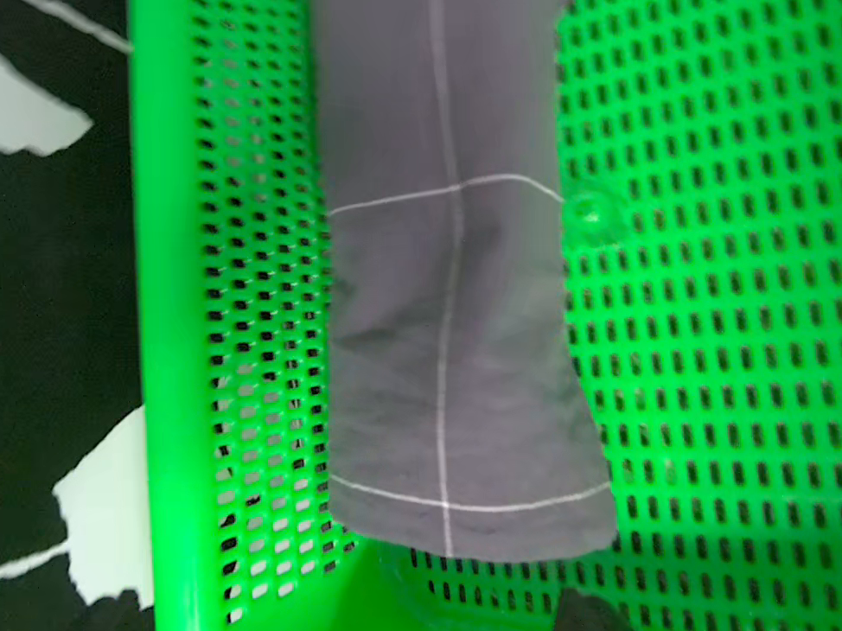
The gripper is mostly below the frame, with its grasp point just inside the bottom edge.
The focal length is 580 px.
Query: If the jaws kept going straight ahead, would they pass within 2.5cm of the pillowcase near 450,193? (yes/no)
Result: no
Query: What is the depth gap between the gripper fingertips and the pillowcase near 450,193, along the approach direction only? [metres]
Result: 0.121m
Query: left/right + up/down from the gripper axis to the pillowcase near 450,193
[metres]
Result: right 0.032m and up 0.031m
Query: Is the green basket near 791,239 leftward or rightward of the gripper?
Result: right
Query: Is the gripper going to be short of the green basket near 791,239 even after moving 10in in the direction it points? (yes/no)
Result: no
